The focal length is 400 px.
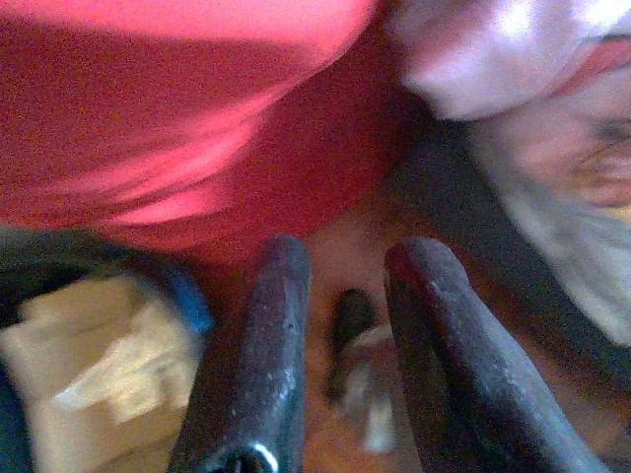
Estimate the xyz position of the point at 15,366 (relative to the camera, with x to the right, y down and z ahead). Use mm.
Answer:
(-361, 154, 475)

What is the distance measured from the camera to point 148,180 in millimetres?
249

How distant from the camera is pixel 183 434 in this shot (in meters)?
0.06

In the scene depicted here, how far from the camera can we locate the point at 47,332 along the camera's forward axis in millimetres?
477

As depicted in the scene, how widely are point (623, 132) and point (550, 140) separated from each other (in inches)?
1.59

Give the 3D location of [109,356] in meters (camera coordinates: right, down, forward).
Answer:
(-0.266, 0.153, 0.511)

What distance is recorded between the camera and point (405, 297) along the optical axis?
84 millimetres

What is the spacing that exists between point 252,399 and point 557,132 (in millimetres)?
286

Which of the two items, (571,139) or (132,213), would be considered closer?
(571,139)

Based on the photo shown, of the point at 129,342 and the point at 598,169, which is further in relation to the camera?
the point at 129,342

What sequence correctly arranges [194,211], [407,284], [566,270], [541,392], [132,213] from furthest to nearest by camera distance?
[566,270] → [194,211] → [132,213] → [407,284] → [541,392]

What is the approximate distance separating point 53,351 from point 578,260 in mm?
609

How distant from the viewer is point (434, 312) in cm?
6.9

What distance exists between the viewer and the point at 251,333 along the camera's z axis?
6.3 centimetres

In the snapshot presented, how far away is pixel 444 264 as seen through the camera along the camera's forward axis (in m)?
0.08

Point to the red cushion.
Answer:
(178, 118)

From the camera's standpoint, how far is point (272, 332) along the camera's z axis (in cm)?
6.3

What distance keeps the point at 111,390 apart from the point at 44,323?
0.390 feet
